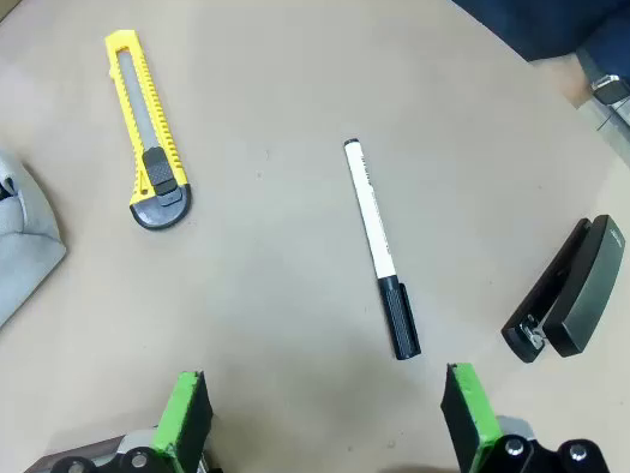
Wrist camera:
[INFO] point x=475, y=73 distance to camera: 302 millimetres
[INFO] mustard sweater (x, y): not found
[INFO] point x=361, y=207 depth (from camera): 267 millimetres
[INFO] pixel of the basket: not found
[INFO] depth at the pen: 263 millimetres
